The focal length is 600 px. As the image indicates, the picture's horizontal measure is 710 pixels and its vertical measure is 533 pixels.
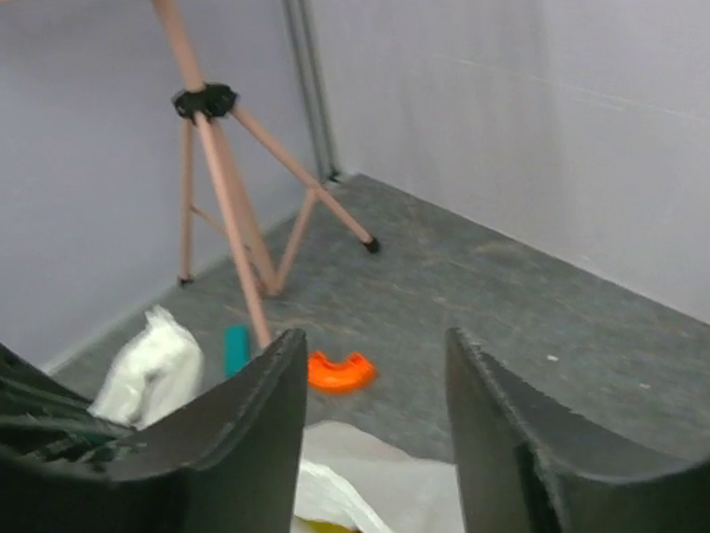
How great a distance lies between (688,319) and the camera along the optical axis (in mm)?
670

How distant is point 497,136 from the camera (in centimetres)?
75.1

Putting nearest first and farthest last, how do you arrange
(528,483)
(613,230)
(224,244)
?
1. (528,483)
2. (613,230)
3. (224,244)

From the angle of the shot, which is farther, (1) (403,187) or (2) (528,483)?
(1) (403,187)

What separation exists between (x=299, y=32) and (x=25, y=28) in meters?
0.37

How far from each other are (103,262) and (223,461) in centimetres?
83.2

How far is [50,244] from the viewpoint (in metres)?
0.78

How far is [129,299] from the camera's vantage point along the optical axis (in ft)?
2.78

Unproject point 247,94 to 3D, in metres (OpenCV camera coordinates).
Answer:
(-0.158, -0.253, 0.891)

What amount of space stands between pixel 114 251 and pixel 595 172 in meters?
0.64

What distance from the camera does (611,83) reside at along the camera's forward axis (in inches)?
23.77

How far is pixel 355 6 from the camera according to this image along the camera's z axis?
0.81m

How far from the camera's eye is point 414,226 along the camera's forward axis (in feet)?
2.87

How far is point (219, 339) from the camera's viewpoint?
0.76 meters

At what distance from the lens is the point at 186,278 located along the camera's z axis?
848mm

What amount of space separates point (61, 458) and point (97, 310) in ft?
1.89

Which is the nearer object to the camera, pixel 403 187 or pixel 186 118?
pixel 186 118

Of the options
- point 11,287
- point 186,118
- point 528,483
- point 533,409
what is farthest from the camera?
point 11,287

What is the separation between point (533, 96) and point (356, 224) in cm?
27.6

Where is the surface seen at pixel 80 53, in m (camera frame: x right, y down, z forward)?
(-0.319, -0.249, 0.710)

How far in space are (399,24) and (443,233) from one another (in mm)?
286

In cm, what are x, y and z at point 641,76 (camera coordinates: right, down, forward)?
(28.3, -18.7, 57.6)
